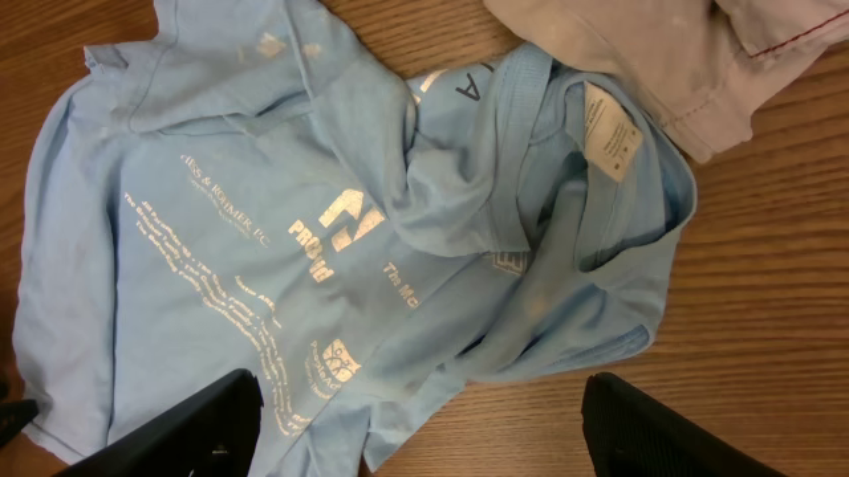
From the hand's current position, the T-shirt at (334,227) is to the left.
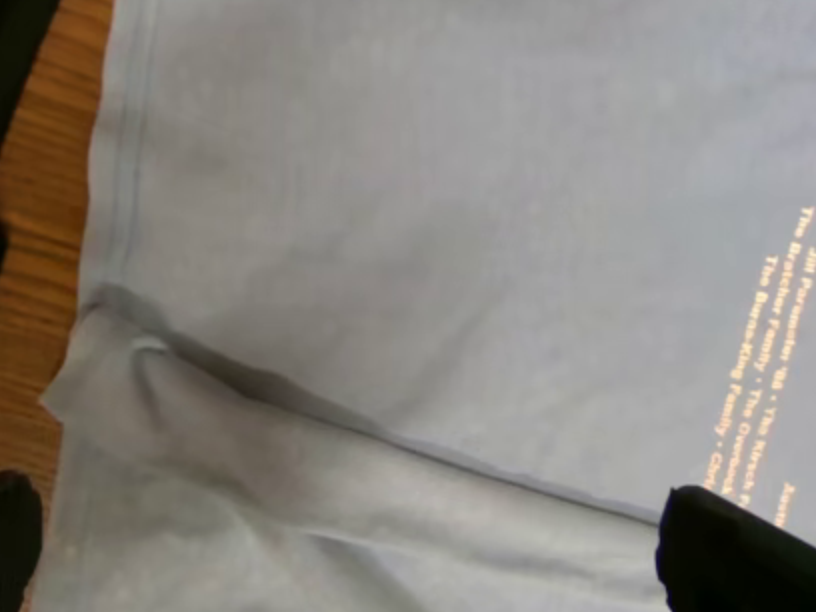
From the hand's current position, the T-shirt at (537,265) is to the right.
